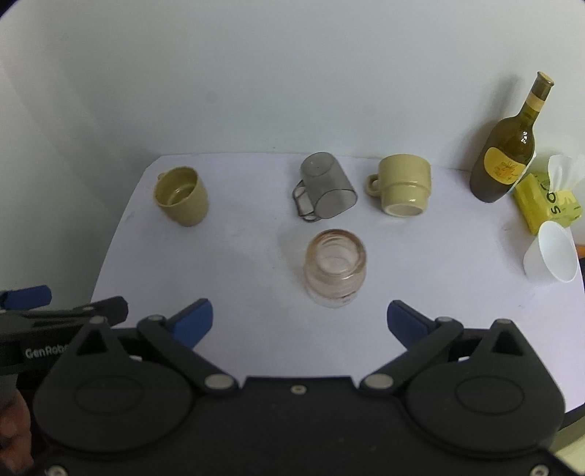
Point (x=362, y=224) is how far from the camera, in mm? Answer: 420
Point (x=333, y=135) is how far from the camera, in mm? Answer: 436
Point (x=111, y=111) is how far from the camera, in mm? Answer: 373
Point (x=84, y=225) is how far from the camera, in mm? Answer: 612
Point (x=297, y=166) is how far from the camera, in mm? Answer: 483
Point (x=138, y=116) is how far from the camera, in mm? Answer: 396
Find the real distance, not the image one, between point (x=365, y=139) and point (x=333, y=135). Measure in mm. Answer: 54
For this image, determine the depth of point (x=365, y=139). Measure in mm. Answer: 435
